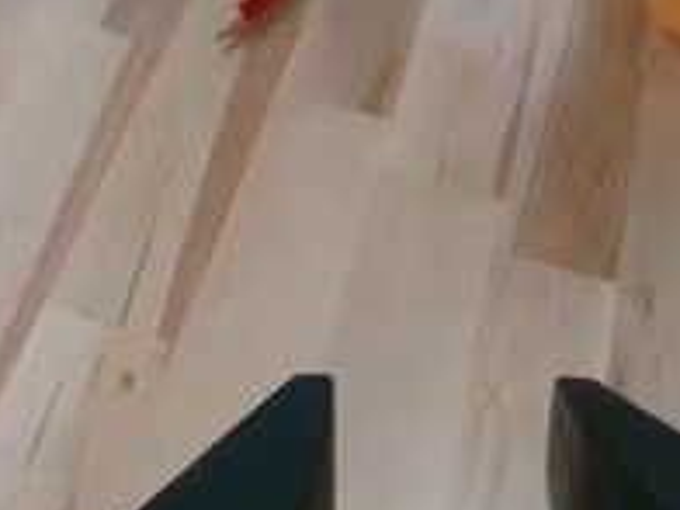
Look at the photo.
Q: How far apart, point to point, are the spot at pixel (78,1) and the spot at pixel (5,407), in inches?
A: 6.6 in.
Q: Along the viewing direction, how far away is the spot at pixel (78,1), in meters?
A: 0.424 m.
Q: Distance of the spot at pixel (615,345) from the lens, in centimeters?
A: 37.1 cm.
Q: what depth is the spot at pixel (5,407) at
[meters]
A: 0.332 m.
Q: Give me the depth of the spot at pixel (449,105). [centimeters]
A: 42.0 cm.
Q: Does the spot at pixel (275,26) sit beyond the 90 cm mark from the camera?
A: No.
